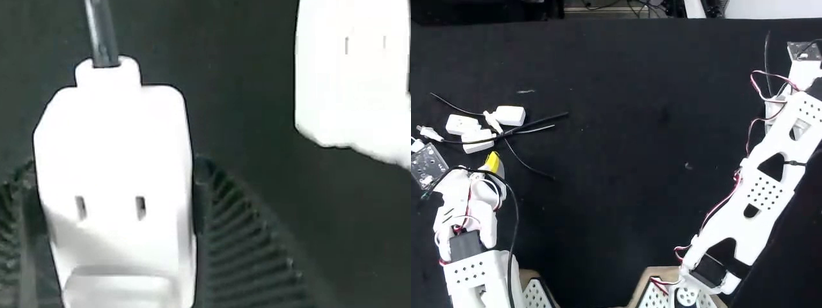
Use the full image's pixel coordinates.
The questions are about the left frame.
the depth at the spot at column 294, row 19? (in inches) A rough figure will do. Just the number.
7
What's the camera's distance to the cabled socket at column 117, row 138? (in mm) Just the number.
108
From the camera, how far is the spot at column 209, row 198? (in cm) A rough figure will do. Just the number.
12
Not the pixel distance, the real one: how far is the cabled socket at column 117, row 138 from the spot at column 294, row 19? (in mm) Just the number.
95
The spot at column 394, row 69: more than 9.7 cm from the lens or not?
Yep
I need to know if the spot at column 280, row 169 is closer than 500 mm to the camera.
Yep
